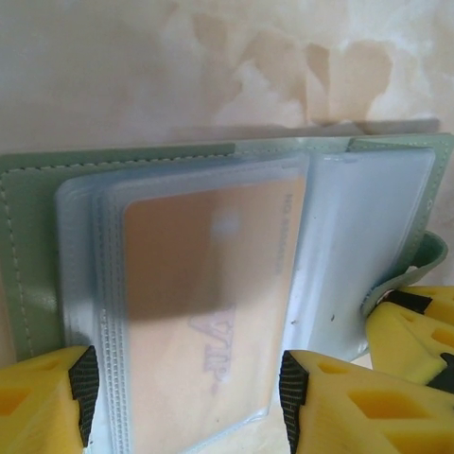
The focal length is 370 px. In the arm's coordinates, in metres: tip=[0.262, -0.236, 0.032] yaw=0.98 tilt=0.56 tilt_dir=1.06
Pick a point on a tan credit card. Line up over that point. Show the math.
Tan credit card: at (202, 274)
Going straight down, the gripper lands at: (170, 343)
Offset right in the picture ≈ 0.010 m
Offset up in the picture ≈ 0.019 m
Picture right, in the arm's axes = (cos(yaw), sin(yaw)) = (cos(0.98), sin(0.98)) = (0.557, 0.830)
Picture up, in the arm's axes = (-sin(yaw), cos(yaw)) = (-0.830, 0.557)
Move = offset right × picture right + offset up × picture up = 0.010 × (0.557, 0.830) + 0.019 × (-0.830, 0.557) = (-0.010, 0.019) m
New position = tip + move = (0.262, -0.236) + (-0.010, 0.019) = (0.252, -0.217) m
Distance to move = √((-0.010)² + 0.019²) = 0.021 m
Lined up already (within 0.02 m)? 0.021 ≥ 0.02, so no
